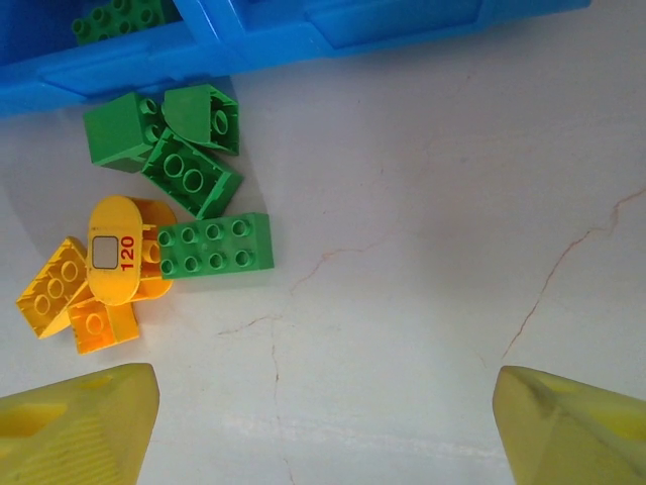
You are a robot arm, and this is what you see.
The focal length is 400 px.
**Is it the yellow-orange bricks at 50,288 or the spot at pixel 369,143 that's farther from the camera?**
the yellow-orange bricks at 50,288

**Which is closer to the camera if you compare the spot at pixel 108,419 and the spot at pixel 104,295?**
the spot at pixel 108,419

**The spot at pixel 570,443 vs the spot at pixel 348,77, which is nearer the lens?**
the spot at pixel 570,443

**Depth estimate for the spot at pixel 277,318, please.**
228 millimetres

**Find the distance between the spot at pixel 108,87 and the camera.**
223 millimetres

